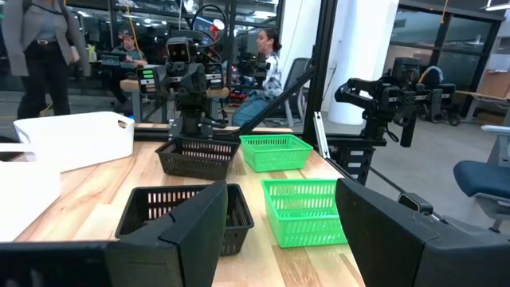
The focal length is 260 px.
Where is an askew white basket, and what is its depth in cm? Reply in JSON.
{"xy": [78, 140], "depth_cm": 51.3}
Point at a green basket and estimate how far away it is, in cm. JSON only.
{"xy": [279, 151], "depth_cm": 60.2}
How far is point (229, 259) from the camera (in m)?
0.334
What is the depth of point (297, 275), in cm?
31.8
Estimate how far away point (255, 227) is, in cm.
40.3
